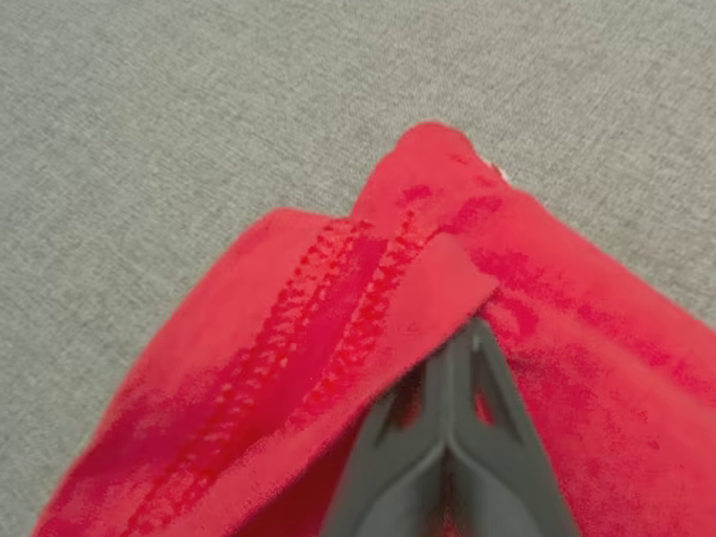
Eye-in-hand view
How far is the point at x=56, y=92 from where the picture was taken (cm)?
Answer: approximately 21.4 centimetres
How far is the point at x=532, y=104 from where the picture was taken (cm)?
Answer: approximately 17.0 centimetres
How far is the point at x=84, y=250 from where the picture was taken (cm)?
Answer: approximately 17.8 centimetres
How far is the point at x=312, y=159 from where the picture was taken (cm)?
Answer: approximately 17.7 centimetres
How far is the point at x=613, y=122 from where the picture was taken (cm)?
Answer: approximately 16.1 centimetres
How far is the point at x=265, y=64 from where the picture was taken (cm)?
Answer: approximately 20.2 centimetres
